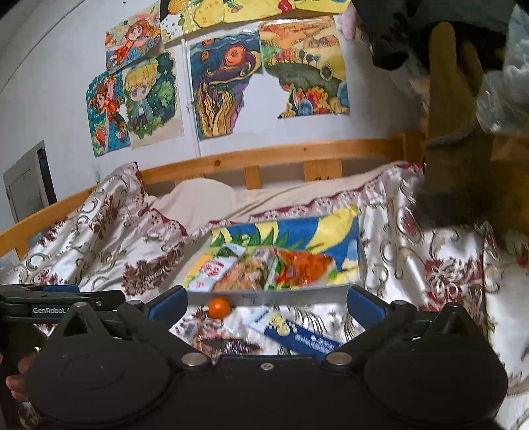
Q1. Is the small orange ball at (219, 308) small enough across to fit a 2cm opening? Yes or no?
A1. No

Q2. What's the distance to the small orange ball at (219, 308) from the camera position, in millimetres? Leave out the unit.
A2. 351

